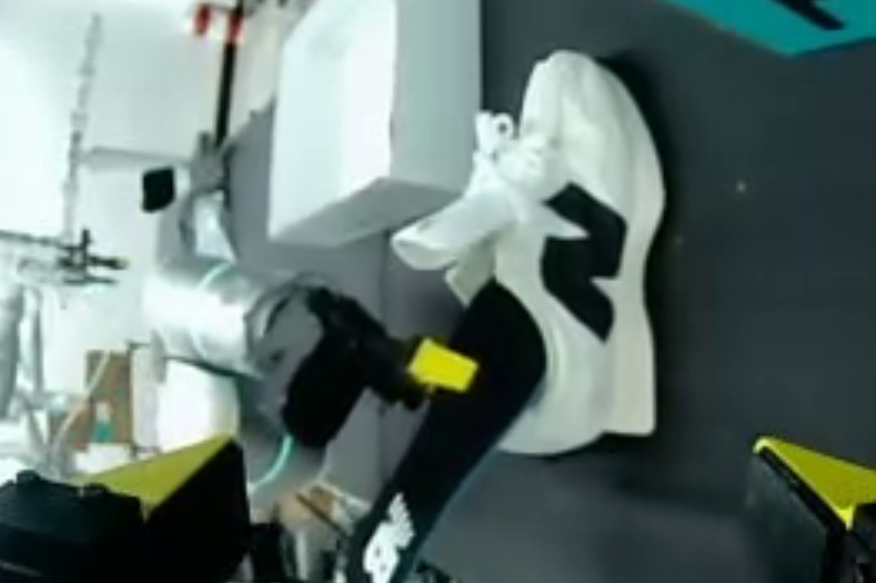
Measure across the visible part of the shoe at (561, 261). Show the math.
Physical size ≈ 25.0 cm
Edges: (483, 118), (652, 428)
Size in pixels = √((652 - 483)² + (428 - 118)²) = 353 px
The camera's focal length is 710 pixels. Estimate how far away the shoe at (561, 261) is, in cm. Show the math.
Distance = focal length × physical size / size in pixels = 710 × 25.0 / 353 = 50.3 cm
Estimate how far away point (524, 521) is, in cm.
57.0
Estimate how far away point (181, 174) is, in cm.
348.0
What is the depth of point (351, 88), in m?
0.955
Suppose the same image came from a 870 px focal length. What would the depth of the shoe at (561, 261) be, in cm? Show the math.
Distance = focal length × physical size / size in pixels = 870 × 25.0 / 353 = 61.6 cm
